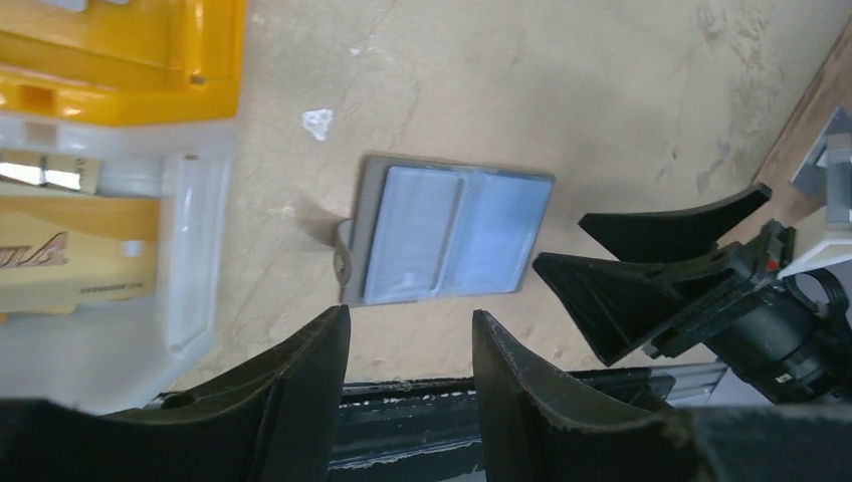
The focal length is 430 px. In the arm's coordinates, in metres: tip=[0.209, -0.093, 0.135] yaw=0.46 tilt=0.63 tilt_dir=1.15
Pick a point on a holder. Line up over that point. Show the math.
Holder: pixel (422, 236)
Spot straight below the gripper: (307, 200)
Offset right in the picture ≈ 0.071 m
Offset up in the picture ≈ -0.035 m
Picture right, in the arm's axes = (cos(yaw), sin(yaw)) = (cos(0.46), sin(0.46)) = (0.896, 0.444)
Picture up, in the arm's axes = (-sin(yaw), cos(yaw)) = (-0.444, 0.896)
Move = offset right × picture right + offset up × picture up = 0.071 × (0.896, 0.444) + (-0.035) × (-0.444, 0.896) = (0.079, 0.000) m
Target = tip + move = (0.209, -0.093) + (0.079, 0.000) = (0.288, -0.093) m
Length of the move = √(0.079² + 0.000²) = 0.079 m
Lined up before moving (within 0.02 m)? 0.079 ≥ 0.02, so no
